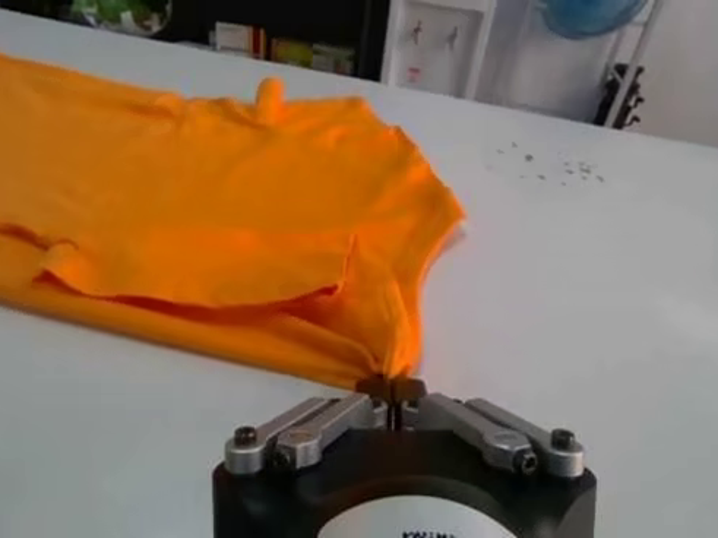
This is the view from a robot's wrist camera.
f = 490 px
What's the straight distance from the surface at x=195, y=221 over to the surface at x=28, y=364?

Around 137 millimetres.

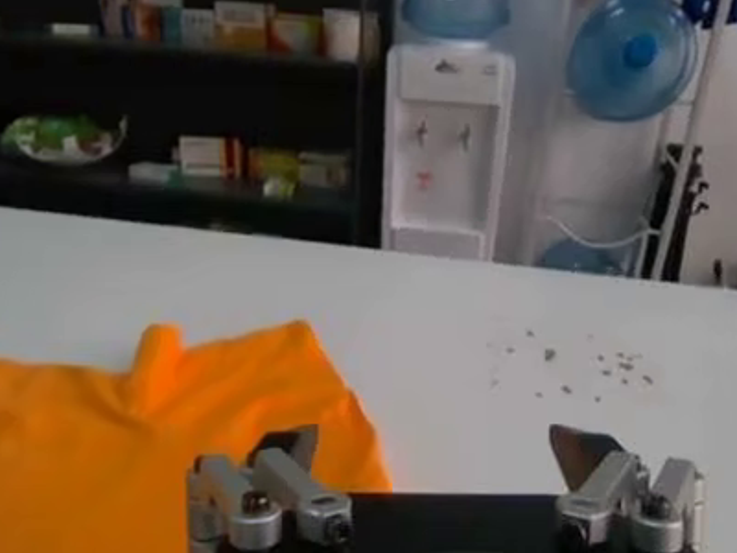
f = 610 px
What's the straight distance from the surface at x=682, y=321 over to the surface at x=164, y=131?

Around 1810 millimetres.

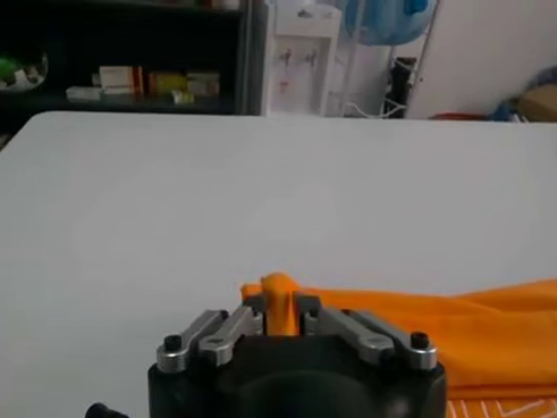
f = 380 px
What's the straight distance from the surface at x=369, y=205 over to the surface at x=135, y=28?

Around 1564 millimetres.

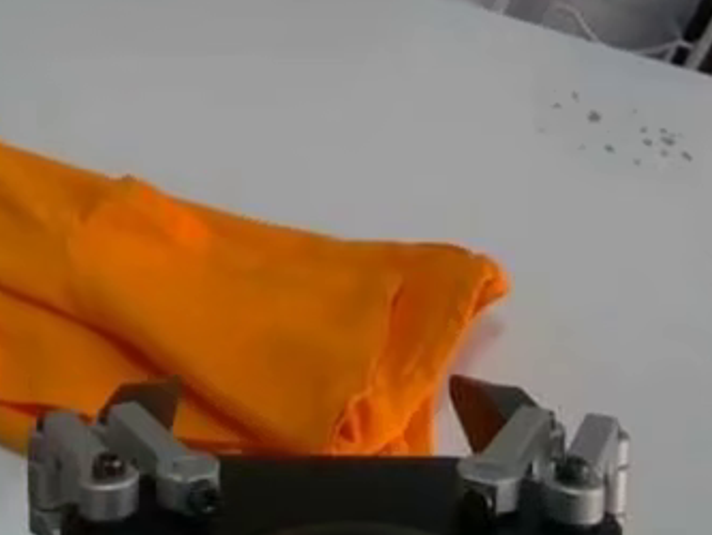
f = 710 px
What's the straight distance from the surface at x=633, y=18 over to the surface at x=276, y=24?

Around 1557 millimetres.

